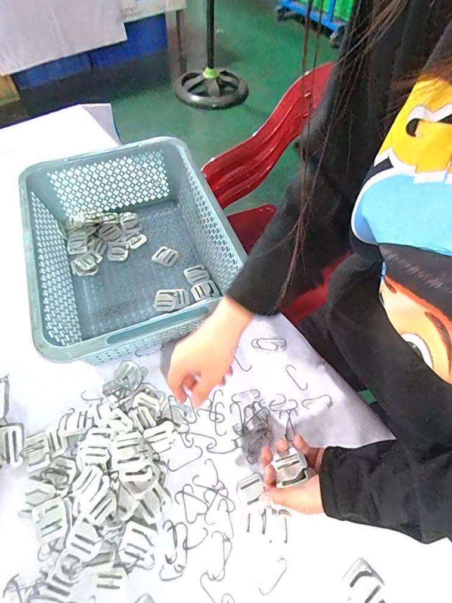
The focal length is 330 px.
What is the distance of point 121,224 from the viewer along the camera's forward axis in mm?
652

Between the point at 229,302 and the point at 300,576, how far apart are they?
0.322 m

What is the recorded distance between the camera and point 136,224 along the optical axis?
2.144ft

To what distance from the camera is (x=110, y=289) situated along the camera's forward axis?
58.1 centimetres

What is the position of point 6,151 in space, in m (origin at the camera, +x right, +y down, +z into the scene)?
(-0.586, -0.400, 0.887)

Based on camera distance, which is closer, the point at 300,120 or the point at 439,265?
the point at 439,265

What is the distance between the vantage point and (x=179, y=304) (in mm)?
557

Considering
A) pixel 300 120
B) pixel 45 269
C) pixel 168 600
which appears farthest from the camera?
pixel 300 120

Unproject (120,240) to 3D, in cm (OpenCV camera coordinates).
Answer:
(-20.2, -11.7, 63.2)

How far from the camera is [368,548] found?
1.294ft

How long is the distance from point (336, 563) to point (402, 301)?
1.127 ft

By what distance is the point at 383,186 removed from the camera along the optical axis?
0.201 meters

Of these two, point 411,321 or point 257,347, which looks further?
point 257,347

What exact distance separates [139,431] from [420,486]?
0.322 metres

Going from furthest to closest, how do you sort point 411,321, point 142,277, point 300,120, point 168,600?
1. point 300,120
2. point 142,277
3. point 168,600
4. point 411,321

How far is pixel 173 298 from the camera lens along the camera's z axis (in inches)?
22.08

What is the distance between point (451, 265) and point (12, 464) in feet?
1.720

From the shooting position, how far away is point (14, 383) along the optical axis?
0.487 meters

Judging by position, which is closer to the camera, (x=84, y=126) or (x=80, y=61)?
(x=84, y=126)

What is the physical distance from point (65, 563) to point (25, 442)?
15.2cm

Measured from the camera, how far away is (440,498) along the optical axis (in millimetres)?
278

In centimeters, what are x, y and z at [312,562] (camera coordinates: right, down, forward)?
(10.1, 30.2, 38.5)

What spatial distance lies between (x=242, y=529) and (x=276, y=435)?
118 mm
